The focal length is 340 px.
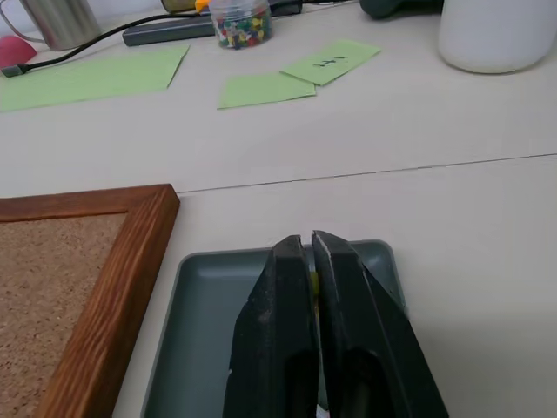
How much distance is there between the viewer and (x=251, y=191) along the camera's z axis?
20.0 centimetres

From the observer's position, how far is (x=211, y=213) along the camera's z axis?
190 mm

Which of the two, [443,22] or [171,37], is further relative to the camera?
[171,37]

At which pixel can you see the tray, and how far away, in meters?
[204, 300], 0.148 meters

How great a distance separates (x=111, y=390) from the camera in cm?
12.5

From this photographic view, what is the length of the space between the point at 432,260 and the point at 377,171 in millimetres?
67

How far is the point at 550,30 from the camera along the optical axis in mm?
235

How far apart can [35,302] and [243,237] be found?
9.8cm

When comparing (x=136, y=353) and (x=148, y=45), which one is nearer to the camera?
(x=136, y=353)

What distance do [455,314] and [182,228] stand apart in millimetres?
135

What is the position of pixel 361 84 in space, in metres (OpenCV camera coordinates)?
(0.070, -0.099, 0.272)

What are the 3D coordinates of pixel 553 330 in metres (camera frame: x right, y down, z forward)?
(0.100, 0.043, 0.121)

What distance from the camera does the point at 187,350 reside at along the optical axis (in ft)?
0.439

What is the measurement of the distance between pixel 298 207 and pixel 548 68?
223 mm

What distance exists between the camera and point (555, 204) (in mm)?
162

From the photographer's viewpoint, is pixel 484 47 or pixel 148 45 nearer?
pixel 484 47

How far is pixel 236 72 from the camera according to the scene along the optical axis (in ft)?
1.056

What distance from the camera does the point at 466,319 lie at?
12.8 cm
